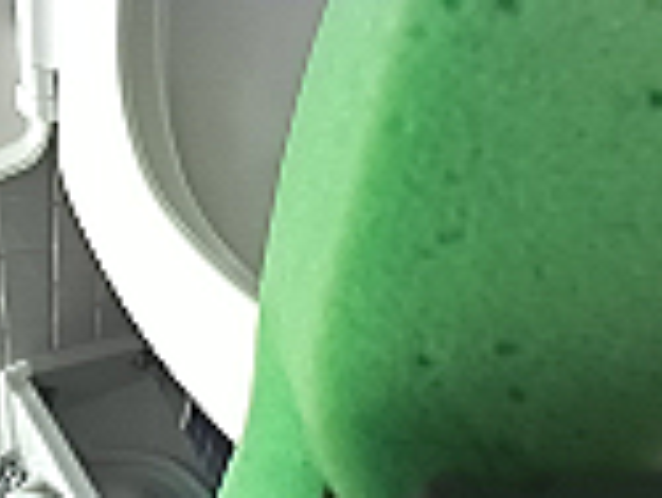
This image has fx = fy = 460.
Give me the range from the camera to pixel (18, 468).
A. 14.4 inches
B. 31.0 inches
B.

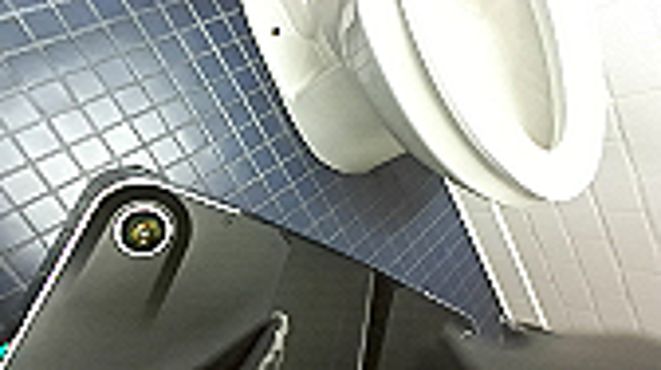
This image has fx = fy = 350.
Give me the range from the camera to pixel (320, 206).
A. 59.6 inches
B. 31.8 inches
B.

